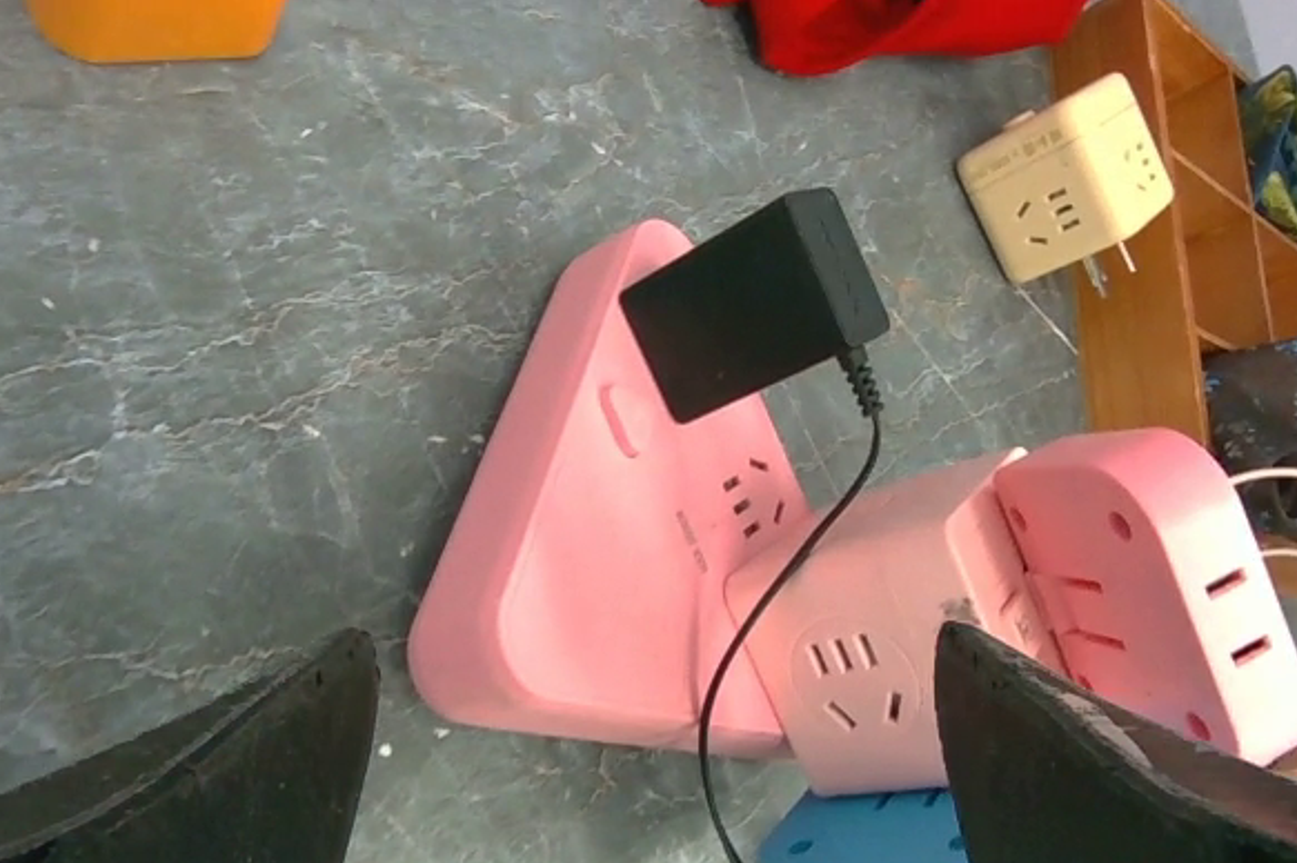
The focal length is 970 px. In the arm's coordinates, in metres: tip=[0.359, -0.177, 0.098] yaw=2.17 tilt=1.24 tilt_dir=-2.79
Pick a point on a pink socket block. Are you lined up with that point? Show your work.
Pink socket block: at (575, 626)
Where the gripper would land, going straight down: (528, 677)
Error right in the image: about 0.012 m
Error up in the image: about 0.012 m
Image right, in the arm's axes = (cos(yaw), sin(yaw)) = (cos(2.17), sin(2.17)) = (-0.564, 0.826)
Image up, in the arm's axes = (-sin(yaw), cos(yaw)) = (-0.826, -0.564)
Move = error right * image right + error up * image up = 0.012 * (-0.564, 0.826) + 0.012 * (-0.826, -0.564) = (-0.017, 0.003) m
Goal = tip + move = (0.359, -0.177) + (-0.017, 0.003) = (0.342, -0.174) m
Distance to move = sqrt((-0.017)^2 + 0.003^2) = 0.017 m
Lined up (within 0.02 m)? 0.017 < 0.02, so yes
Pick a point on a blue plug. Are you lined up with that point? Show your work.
Blue plug: at (862, 855)
Where the gripper would land, going straight down: (528, 677)
Error right in the image: about 0.074 m
Error up in the image: about -0.034 m
Image right, in the arm's axes = (cos(yaw), sin(yaw)) = (cos(2.17), sin(2.17)) = (-0.564, 0.826)
Image up, in the arm's axes = (-sin(yaw), cos(yaw)) = (-0.826, -0.564)
Move = error right * image right + error up * image up = 0.074 * (-0.564, 0.826) + (-0.034) * (-0.826, -0.564) = (-0.014, 0.080) m
Goal = tip + move = (0.359, -0.177) + (-0.014, 0.080) = (0.345, -0.097) m
Distance to move = sqrt((-0.014)^2 + 0.080^2) = 0.081 m
Lined up (within 0.02 m)? 0.081 >= 0.02, so no
